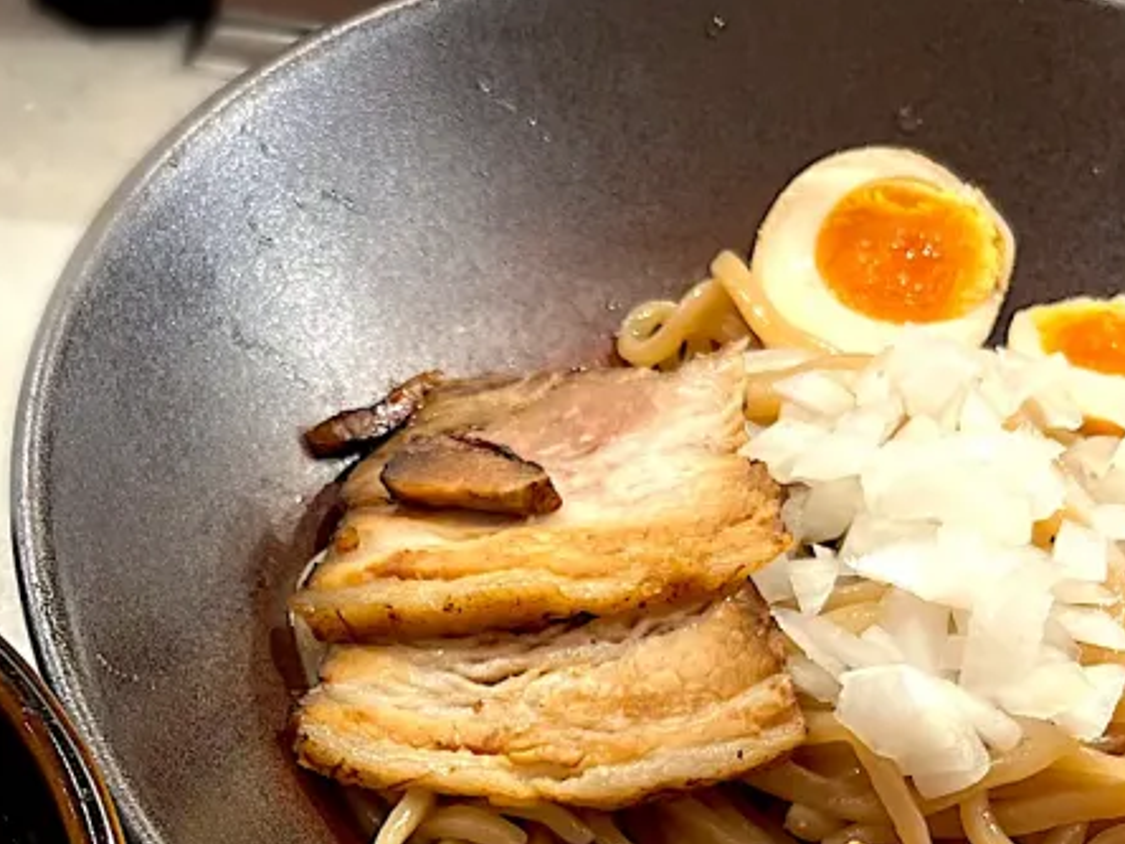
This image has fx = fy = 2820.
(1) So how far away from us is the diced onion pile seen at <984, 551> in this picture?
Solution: 18.4 in
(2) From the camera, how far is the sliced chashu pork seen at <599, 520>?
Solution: 18.6 in
